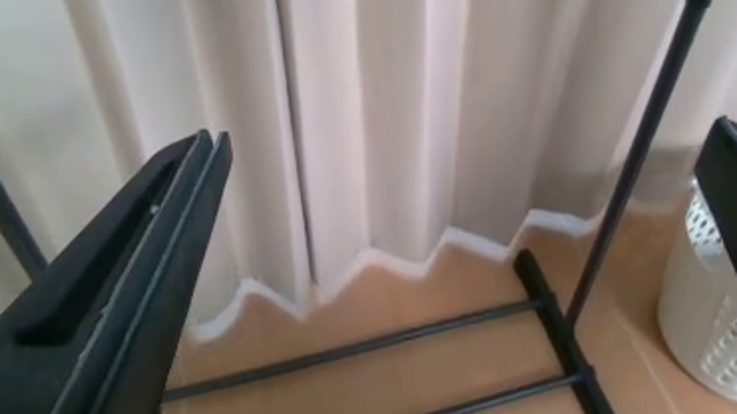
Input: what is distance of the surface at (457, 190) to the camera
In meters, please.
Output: 1.303 meters
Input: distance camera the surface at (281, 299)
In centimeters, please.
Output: 130.8 centimeters
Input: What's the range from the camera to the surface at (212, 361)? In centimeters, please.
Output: 124.1 centimeters
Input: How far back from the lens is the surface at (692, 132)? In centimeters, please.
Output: 127.4 centimeters
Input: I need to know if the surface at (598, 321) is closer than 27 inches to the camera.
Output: No
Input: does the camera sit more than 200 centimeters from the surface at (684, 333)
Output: No
